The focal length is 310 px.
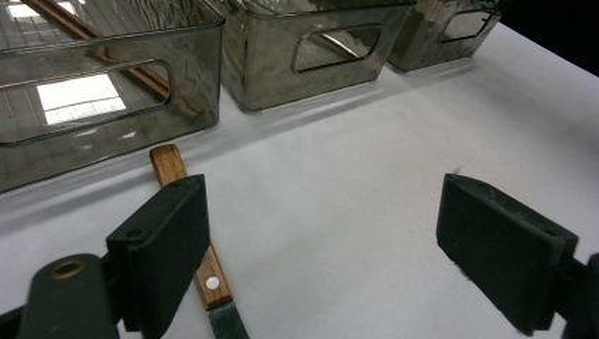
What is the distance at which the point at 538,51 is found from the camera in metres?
0.448

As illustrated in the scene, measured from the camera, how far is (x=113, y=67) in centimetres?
14.3

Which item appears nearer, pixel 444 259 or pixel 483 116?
pixel 444 259

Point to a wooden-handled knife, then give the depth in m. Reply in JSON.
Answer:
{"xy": [170, 164], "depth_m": 0.174}

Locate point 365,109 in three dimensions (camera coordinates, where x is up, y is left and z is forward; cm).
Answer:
(5.4, -5.8, 27.1)

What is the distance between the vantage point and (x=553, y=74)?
408 millimetres

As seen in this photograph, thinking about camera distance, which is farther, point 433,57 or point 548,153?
point 433,57

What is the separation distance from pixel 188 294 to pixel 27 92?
17.7cm

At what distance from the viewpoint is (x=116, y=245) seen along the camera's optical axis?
6.2cm

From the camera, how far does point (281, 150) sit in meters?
0.219

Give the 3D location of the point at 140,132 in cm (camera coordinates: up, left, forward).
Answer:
(2.2, 9.4, 18.0)

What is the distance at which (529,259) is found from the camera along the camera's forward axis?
67 millimetres

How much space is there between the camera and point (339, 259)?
0.175 m

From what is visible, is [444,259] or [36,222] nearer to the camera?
[36,222]

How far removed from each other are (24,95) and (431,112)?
1.046 feet

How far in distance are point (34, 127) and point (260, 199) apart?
0.144 meters

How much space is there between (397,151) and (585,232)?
0.499 ft

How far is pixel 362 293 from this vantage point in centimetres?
16.5
